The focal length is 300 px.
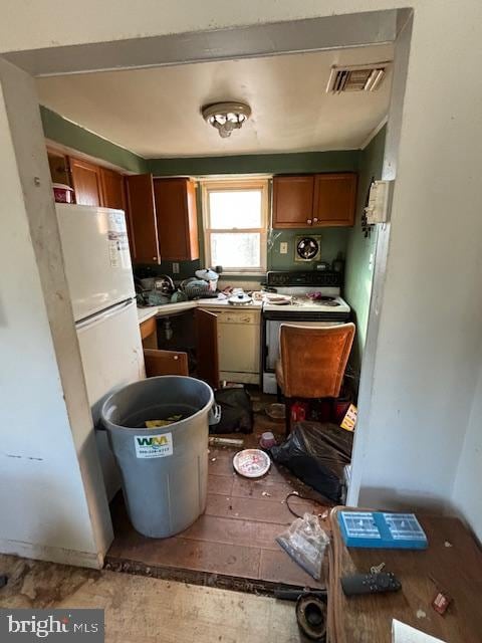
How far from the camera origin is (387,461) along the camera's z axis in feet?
3.19

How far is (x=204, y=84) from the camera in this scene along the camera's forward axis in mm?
1538

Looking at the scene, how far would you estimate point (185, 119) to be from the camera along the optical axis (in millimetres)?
1985

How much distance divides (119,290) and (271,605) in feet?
5.33

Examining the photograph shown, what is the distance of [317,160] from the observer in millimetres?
2861

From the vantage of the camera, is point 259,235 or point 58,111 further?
point 259,235

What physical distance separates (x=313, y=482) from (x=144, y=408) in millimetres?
1105

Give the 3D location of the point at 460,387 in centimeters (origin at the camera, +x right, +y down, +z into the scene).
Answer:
(64, 19, 87)

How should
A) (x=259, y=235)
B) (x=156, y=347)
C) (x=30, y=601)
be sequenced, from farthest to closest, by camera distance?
(x=259, y=235) → (x=156, y=347) → (x=30, y=601)

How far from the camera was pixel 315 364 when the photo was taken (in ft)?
6.70

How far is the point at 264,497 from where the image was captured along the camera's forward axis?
1.75 meters

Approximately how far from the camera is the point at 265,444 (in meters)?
2.15

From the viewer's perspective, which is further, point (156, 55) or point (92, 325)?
point (92, 325)

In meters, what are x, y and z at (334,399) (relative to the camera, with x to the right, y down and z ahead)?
(0.72, 0.59, 2.27)

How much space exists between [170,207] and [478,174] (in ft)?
8.94

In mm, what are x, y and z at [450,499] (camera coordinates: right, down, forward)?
(670, 571, 956)

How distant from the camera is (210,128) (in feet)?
7.08

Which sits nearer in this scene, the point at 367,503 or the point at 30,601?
the point at 367,503

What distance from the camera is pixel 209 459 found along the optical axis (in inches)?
81.4

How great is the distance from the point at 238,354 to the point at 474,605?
2378 millimetres

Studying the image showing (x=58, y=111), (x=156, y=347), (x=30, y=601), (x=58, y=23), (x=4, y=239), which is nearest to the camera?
(x=58, y=23)

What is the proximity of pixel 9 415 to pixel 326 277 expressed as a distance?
9.36 ft

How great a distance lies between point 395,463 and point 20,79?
168 centimetres
